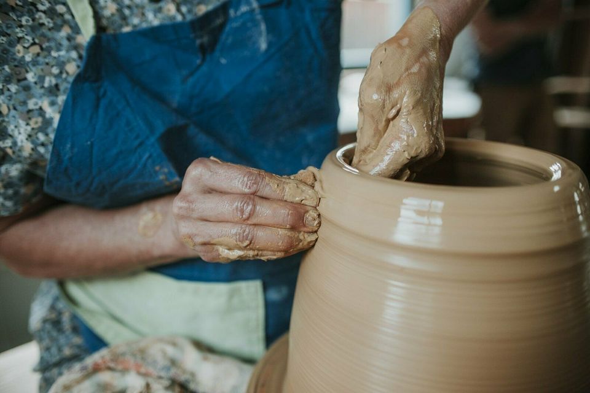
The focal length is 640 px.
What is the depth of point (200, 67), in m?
0.64
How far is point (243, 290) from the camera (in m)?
0.67
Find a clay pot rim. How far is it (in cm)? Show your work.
Location: (495, 152)
Endpoints: (329, 156), (579, 169)
Apparent size = sqrt((579 - 329)^2 + (169 - 156)^2) = 250 px
Physical size: about 20.0 cm
Depth = focal length * physical size / apparent size = 640 * 20.0 / 250 = 51.2 cm
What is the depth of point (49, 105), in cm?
57.6
